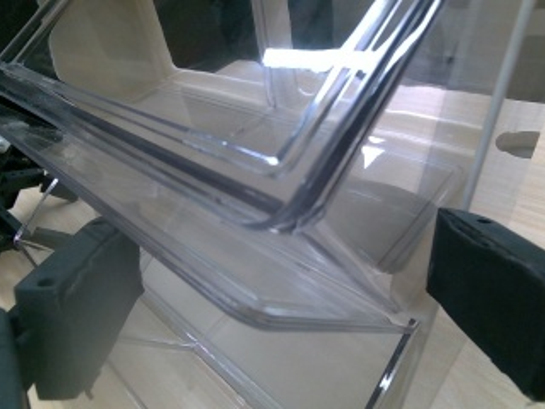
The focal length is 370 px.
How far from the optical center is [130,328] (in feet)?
0.918

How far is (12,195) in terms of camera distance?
1.220 feet

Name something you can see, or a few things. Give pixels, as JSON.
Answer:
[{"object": "clear bin", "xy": [290, 162]}]

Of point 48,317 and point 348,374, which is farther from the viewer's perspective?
point 348,374

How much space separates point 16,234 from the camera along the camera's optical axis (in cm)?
32.1

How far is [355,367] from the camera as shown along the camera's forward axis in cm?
23.5

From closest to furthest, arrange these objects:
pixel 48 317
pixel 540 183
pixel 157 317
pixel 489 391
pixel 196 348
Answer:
pixel 48 317
pixel 489 391
pixel 196 348
pixel 157 317
pixel 540 183

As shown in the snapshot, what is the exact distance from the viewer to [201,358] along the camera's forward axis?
25.3 cm

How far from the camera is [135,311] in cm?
29.1

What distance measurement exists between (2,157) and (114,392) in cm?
23.6

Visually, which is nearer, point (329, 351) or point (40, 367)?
point (40, 367)

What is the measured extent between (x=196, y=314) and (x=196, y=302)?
1.2cm

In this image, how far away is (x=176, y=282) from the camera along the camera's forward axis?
1.004 feet

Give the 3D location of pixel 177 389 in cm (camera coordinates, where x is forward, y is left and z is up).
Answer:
(24.0, 6.2, -12.2)

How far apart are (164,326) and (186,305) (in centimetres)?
2.2

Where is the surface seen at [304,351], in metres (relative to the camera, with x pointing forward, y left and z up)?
(0.246, -0.021, -0.098)

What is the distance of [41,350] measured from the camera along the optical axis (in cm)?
6.5
